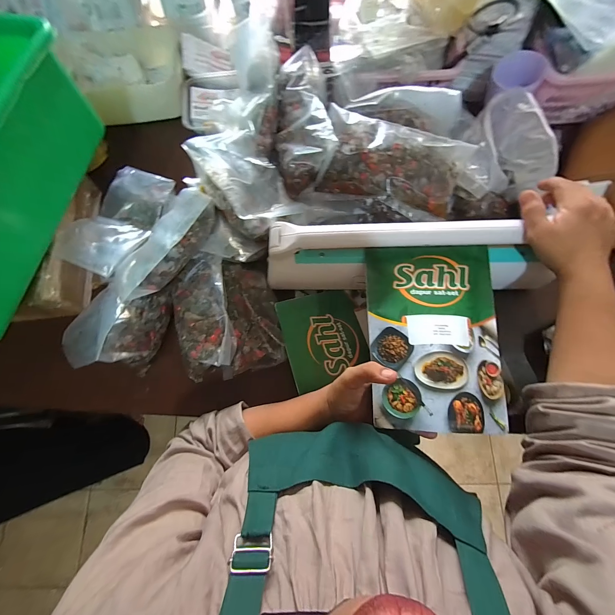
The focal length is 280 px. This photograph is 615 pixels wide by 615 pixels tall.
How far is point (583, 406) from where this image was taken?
0.261 m

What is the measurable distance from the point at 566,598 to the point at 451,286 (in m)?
0.267

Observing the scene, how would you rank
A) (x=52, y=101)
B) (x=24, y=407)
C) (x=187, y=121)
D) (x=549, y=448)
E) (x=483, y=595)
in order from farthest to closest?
(x=24, y=407) > (x=187, y=121) > (x=52, y=101) > (x=549, y=448) > (x=483, y=595)

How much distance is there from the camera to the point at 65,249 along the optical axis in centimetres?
37.9

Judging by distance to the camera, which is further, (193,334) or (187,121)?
(187,121)

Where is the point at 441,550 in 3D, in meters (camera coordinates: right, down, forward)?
(0.104, 0.188, 0.214)

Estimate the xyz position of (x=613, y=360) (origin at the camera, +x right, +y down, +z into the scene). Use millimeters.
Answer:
(304, 52, 274)

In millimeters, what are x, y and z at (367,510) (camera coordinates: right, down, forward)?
(49, 166, 226)

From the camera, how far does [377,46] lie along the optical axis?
0.395m

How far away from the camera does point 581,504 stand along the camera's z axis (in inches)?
8.73

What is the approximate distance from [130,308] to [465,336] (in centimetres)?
42.7

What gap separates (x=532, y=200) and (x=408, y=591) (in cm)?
38.9

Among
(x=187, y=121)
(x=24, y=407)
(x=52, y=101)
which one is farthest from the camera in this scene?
(x=24, y=407)

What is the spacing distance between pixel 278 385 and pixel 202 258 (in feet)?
0.864

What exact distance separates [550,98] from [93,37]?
81.8cm

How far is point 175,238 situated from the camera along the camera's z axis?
14.57 inches

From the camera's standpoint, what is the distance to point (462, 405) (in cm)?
28.5

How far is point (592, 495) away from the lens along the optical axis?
22.2 centimetres

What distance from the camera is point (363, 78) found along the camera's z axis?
41.4 centimetres

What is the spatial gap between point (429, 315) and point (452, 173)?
192 millimetres

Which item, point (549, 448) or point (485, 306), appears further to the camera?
point (485, 306)

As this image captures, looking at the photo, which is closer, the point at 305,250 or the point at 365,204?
the point at 305,250

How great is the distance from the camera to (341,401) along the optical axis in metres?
0.306
